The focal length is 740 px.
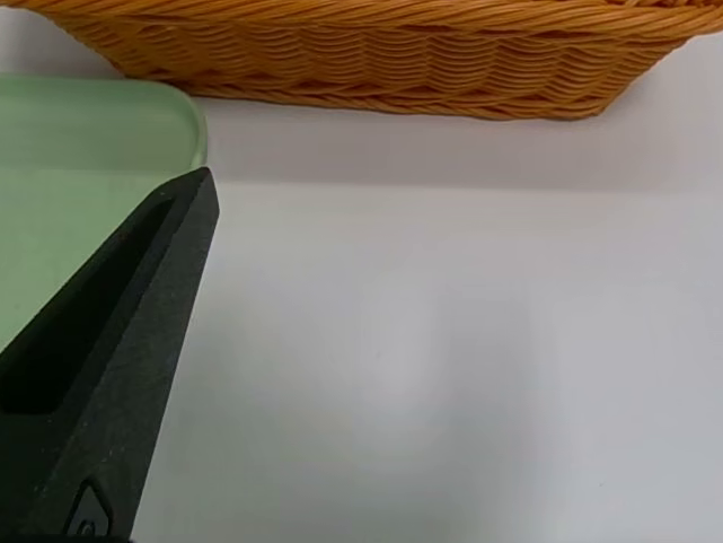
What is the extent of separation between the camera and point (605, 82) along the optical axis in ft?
0.97

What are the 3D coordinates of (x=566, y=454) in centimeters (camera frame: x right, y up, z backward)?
(7.0, -6.2, -24.7)

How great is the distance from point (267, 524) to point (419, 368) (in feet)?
0.24

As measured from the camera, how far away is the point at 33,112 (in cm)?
33.5

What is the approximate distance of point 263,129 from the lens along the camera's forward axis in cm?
33.4

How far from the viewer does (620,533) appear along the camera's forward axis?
0.759 ft

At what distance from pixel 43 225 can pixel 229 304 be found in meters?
0.09

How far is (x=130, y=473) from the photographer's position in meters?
0.09

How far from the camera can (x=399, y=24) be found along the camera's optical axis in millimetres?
250

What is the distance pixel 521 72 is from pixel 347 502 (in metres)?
0.17

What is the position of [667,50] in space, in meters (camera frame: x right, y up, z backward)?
(0.113, 0.081, -0.257)

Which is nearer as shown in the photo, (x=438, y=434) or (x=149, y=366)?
(x=149, y=366)

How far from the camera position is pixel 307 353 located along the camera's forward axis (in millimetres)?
271

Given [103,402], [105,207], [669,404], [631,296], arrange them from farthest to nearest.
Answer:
[105,207] > [631,296] > [669,404] > [103,402]

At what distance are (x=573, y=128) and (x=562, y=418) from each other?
0.473ft

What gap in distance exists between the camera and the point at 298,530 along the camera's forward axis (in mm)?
237

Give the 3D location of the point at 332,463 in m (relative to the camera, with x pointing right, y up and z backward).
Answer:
(-0.009, -0.063, -0.248)

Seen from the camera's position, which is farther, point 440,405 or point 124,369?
point 440,405

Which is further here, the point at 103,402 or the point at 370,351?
the point at 370,351

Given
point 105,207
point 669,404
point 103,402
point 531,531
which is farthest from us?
point 105,207

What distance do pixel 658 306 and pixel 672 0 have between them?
0.11 m

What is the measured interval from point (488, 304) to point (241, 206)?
0.11 m

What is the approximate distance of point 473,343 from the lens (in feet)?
0.89
